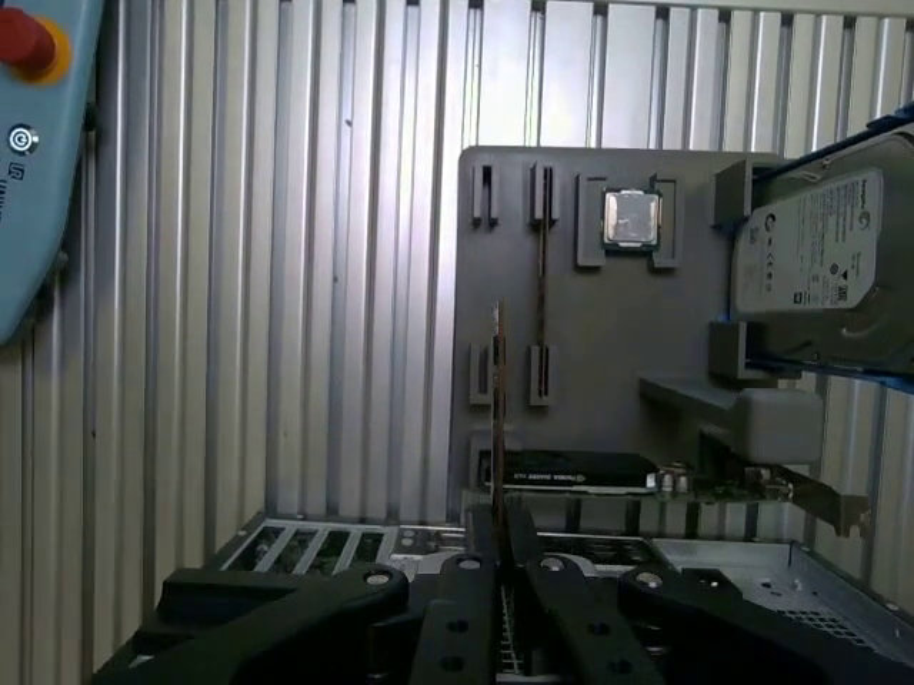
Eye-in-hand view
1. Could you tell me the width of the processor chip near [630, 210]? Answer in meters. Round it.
0.03 meters
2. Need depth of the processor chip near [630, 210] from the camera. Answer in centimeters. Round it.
34 centimeters
